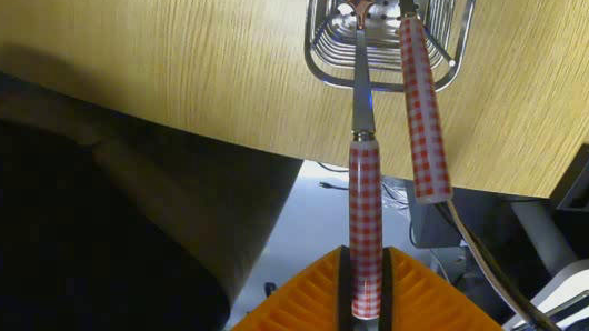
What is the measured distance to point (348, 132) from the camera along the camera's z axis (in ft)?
0.937

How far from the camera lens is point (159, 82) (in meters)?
0.288

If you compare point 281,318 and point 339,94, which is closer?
point 281,318

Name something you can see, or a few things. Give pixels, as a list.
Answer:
- fork (423,107)
- spoon (359,58)

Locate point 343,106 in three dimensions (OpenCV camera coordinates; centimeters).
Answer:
(3.7, -5.2, 27.3)

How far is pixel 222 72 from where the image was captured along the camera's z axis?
272mm

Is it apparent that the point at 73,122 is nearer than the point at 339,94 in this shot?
No

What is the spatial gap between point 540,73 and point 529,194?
0.454 feet

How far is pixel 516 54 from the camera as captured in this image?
219mm

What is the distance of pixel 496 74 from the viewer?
233 millimetres

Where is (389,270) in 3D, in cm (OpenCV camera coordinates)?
(3.2, 4.4, 12.3)

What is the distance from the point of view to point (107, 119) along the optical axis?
0.353 m

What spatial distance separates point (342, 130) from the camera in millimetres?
286

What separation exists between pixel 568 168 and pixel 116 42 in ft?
1.407

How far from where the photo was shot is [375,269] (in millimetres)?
127

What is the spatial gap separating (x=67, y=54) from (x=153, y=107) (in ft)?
0.379

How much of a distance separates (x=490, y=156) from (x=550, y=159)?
0.205 feet

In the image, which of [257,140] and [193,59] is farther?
[257,140]
